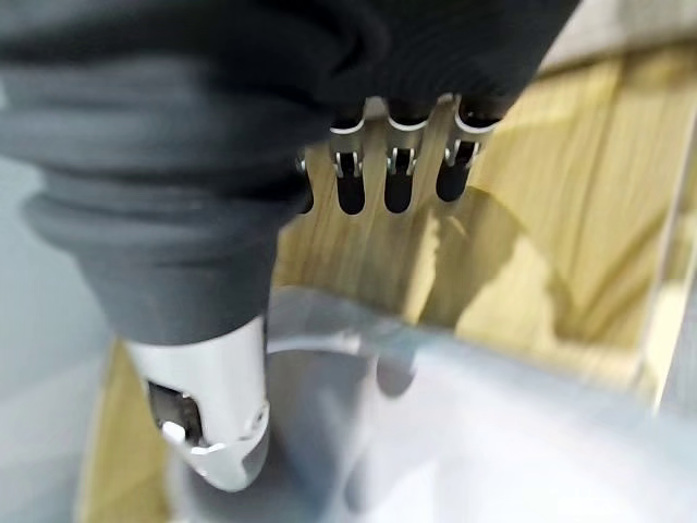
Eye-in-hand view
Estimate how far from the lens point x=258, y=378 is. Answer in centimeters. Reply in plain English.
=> That's 7.0cm.
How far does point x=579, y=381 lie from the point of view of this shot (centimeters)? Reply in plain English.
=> It's roughly 12.0cm from the lens.
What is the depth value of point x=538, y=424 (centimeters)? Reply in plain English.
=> Close to 11.3cm.
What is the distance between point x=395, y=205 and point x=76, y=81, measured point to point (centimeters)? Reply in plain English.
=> That's roughly 14.2cm.
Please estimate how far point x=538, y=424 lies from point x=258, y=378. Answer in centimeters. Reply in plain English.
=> Looks like 9.7cm.
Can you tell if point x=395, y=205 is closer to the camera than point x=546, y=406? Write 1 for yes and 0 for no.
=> 0
